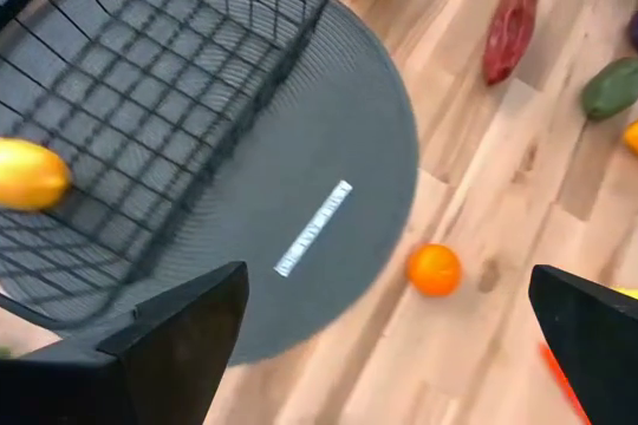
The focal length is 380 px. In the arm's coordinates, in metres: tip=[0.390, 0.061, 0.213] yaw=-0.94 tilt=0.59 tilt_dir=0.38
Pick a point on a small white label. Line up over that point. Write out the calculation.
Small white label: at (311, 230)
Going straight down, the gripper lands at: (332, 296)
Offset right in the picture ≈ -0.020 m
Offset up in the picture ≈ 0.056 m
Picture right, in the arm's axes = (cos(yaw), sin(yaw)) = (cos(-0.94), sin(-0.94)) = (0.590, -0.808)
Picture up, in the arm's axes = (-sin(yaw), cos(yaw)) = (0.808, 0.590)
Move = offset right · picture right + offset up · picture up = -0.020 · (0.590, -0.808) + 0.056 · (0.808, 0.590) = (0.033, 0.049) m
Target = tip + move = (0.390, 0.061) + (0.033, 0.049) = (0.423, 0.110) m
Length of the move = √(0.033² + 0.049²) = 0.059 m
Lined up before moving (within 0.02 m)? 0.059 ≥ 0.02, so no
